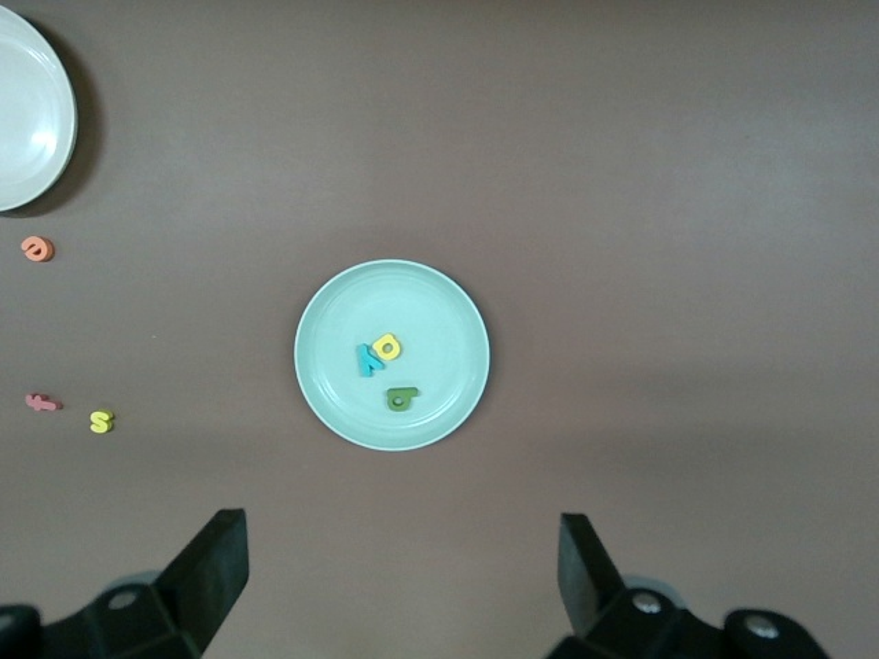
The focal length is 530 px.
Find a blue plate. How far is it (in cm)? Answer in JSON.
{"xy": [359, 391], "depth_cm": 56.7}
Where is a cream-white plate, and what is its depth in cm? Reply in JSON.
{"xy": [37, 103], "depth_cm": 53.2}
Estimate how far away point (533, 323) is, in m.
0.558
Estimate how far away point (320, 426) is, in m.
0.580
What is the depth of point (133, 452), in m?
0.590
